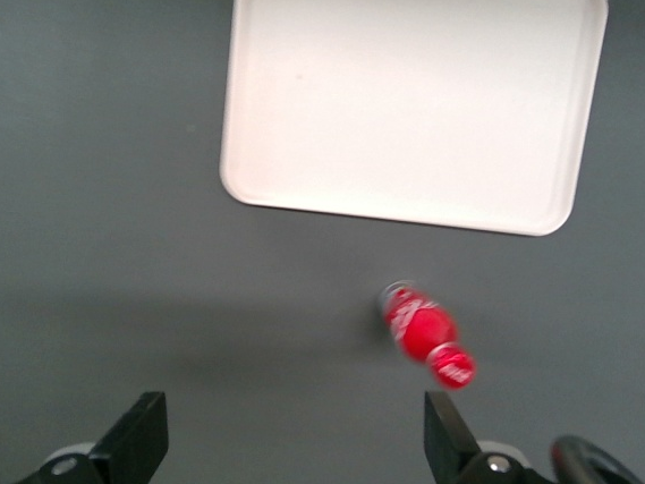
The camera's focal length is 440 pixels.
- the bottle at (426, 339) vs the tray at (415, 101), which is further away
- Between the bottle at (426, 339) and the tray at (415, 101), the more distant from the lens is the tray.
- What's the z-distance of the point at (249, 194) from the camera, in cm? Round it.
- The point at (249, 194) appears at a camera distance of 47 centimetres.
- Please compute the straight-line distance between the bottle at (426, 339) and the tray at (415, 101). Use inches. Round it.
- Measured point to point, the bottle at (426, 339) and the tray at (415, 101) are 10 inches apart.
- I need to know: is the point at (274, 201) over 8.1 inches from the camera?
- Yes
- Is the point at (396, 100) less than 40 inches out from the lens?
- Yes
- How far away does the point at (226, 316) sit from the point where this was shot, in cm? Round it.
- In this image, the depth of the point at (226, 316) is roughly 48 centimetres.
